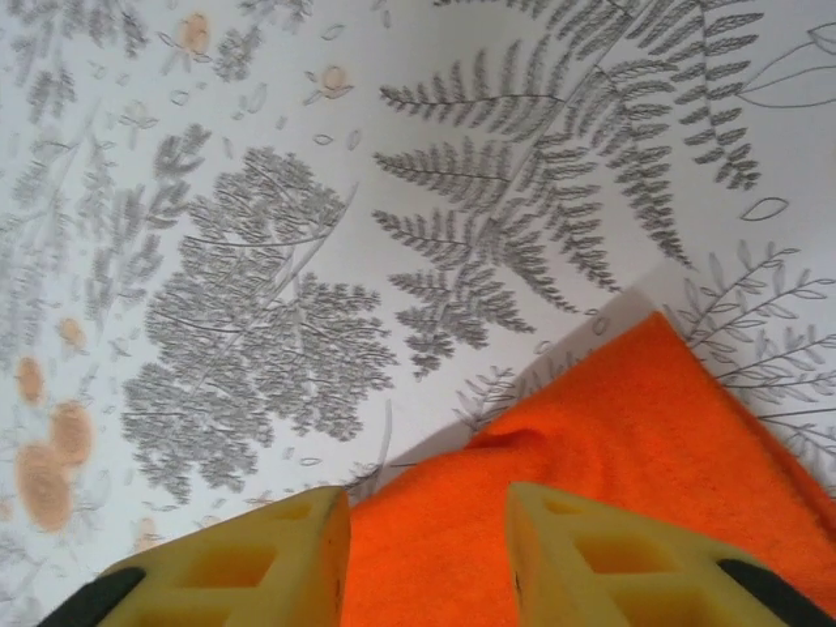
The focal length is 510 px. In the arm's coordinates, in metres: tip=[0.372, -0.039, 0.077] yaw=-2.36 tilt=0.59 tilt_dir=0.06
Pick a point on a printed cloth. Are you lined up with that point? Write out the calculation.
Printed cloth: at (261, 261)
Spot straight below the gripper: (514, 427)
Offset right in the image ≈ -0.094 m
Offset up in the image ≈ 0.049 m
Image right, in the arm's axes = (cos(yaw), sin(yaw)) = (cos(-2.36), sin(-2.36)) = (-0.710, -0.704)
Image up, in the arm's axes = (-sin(yaw), cos(yaw)) = (0.704, -0.710)
Move = offset right · image right + offset up · image up = -0.094 · (-0.710, -0.704) + 0.049 · (0.704, -0.710) = (0.101, 0.031) m
Goal = tip + move = (0.372, -0.039) + (0.101, 0.031) = (0.473, -0.008) m
Length of the move = √(0.101² + 0.031²) = 0.106 m
Lined up (within 0.02 m)? 0.106 ≥ 0.02, so no
